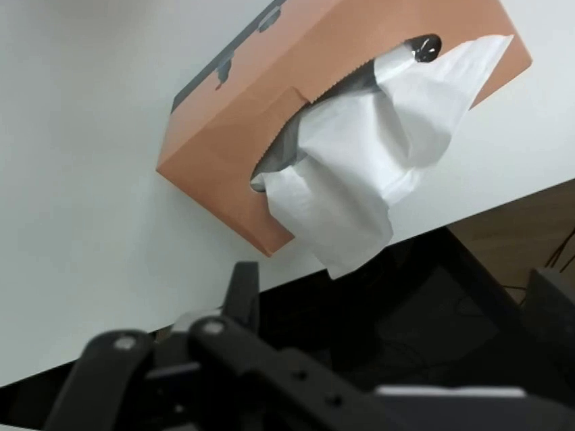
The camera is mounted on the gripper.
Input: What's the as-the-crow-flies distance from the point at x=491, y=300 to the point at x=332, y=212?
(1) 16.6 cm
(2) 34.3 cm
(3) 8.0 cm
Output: 2
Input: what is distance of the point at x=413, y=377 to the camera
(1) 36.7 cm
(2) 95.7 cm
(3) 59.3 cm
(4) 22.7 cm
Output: 3
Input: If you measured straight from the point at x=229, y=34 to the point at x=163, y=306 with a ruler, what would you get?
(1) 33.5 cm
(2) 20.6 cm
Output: 1
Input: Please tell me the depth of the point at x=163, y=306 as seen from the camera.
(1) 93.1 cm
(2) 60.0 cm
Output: 2
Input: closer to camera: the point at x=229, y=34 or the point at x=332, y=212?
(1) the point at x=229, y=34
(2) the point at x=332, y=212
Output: 2
